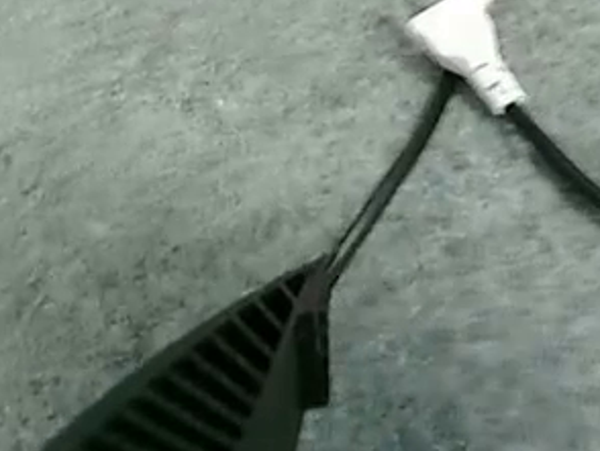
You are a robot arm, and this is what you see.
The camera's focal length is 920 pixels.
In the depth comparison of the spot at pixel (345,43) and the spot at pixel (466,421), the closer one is the spot at pixel (466,421).
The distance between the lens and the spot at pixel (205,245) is 26.5 centimeters.
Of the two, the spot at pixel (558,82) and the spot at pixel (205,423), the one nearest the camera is the spot at pixel (205,423).
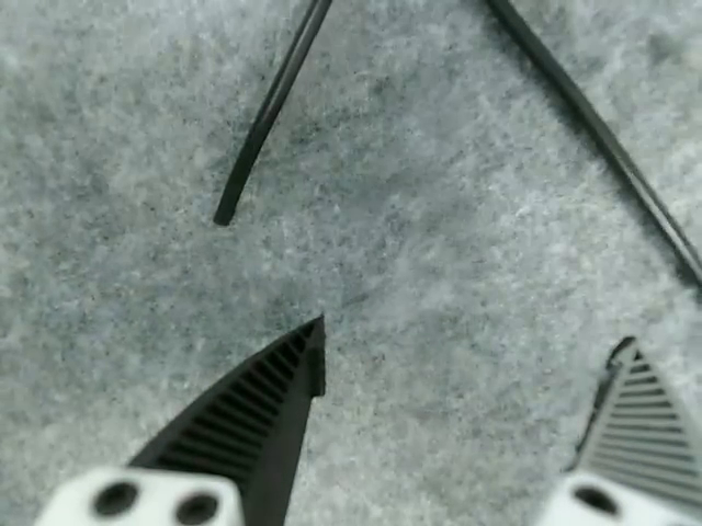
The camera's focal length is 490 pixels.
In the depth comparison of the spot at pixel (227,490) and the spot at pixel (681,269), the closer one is the spot at pixel (227,490).
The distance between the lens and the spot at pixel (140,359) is 15.6 centimeters.
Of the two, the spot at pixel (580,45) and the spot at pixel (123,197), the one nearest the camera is the spot at pixel (580,45).
